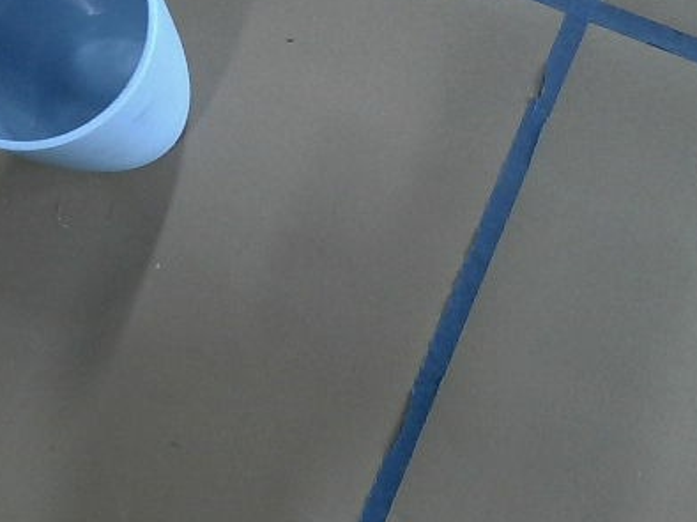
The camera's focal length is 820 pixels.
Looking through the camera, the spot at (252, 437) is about 0.336 metres away.
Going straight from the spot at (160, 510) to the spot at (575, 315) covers 0.187 metres.
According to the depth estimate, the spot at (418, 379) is 0.337 metres from the camera.
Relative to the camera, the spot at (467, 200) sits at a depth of 0.341 metres.
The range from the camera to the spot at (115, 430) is 0.337 metres.
